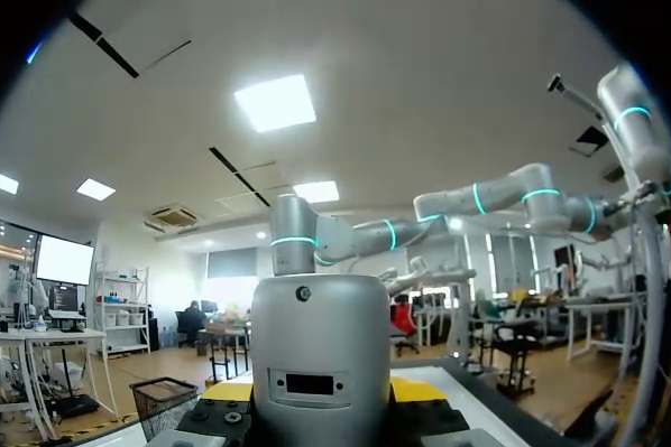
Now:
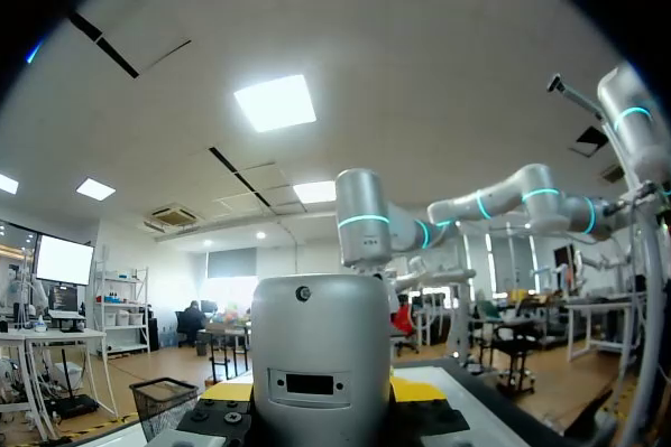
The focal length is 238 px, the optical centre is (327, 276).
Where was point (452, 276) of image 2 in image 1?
[453, 276]
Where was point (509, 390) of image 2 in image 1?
[510, 390]
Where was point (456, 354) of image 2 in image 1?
[456, 354]
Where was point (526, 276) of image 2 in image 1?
[527, 276]
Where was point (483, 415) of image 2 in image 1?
[483, 415]
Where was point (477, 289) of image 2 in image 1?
[477, 289]
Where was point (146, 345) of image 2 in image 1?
[146, 345]
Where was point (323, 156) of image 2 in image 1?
[323, 156]
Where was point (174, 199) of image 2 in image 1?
[174, 200]
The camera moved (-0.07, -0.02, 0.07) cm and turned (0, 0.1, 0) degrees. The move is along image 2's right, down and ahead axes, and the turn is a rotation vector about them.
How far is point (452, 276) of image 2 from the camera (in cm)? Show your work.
Same point in image 1: (453, 276)
Lens distortion: too large to triangulate
Depth by eye: about 186.8 cm
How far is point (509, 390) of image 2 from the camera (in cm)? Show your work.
Same point in image 1: (510, 390)
Lens distortion: too large to triangulate
Depth by eye: about 153.0 cm
